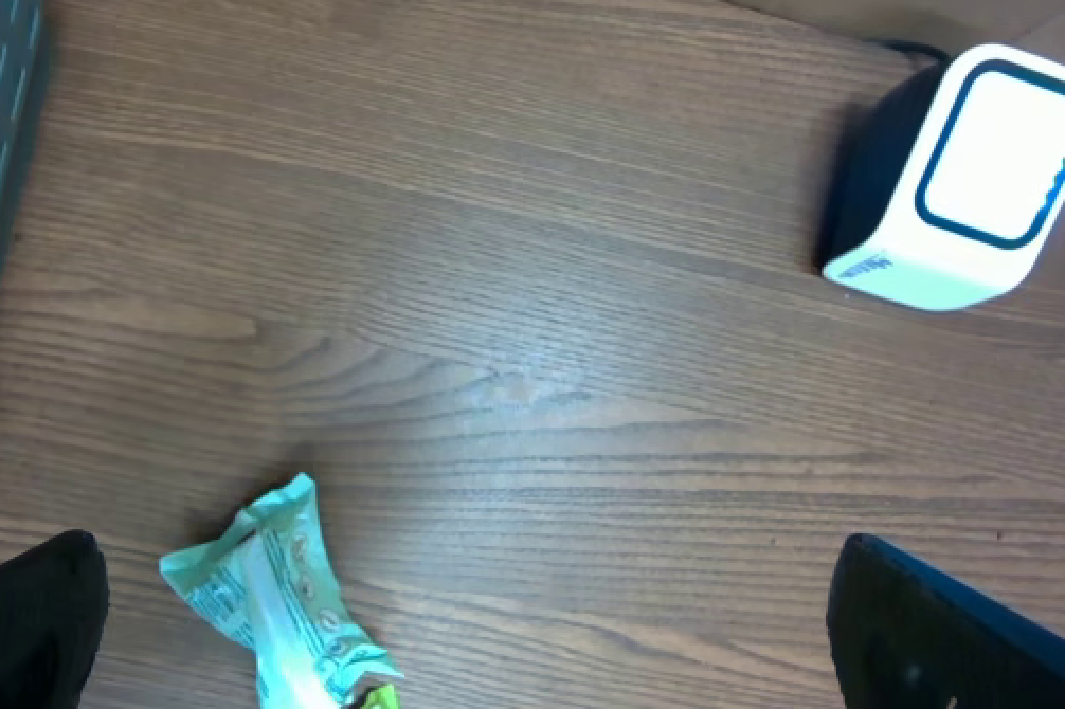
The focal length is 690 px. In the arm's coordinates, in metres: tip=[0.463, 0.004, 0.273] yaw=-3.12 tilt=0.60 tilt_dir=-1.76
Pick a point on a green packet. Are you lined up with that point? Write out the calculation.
Green packet: at (255, 580)
Going straight down, the gripper lands at: (378, 458)
Offset right in the picture ≈ -0.056 m
Offset up in the picture ≈ -0.053 m
Picture right, in the arm's axes = (cos(yaw), sin(yaw)) = (cos(-3.12), sin(-3.12)) = (-1.000, -0.022)
Picture up, in the arm's axes = (-sin(yaw), cos(yaw)) = (0.022, -1.000)
Move = offset right · picture right + offset up · picture up = -0.056 · (-1.000, -0.022) + (-0.053) · (0.022, -1.000) = (0.055, 0.054) m
Goal = tip + move = (0.463, 0.004) + (0.055, 0.054) = (0.518, 0.058) m
Distance to move = √(0.055² + 0.054²) = 0.077 m
Lined up (within 0.02 m)? 0.077 ≥ 0.02, so no
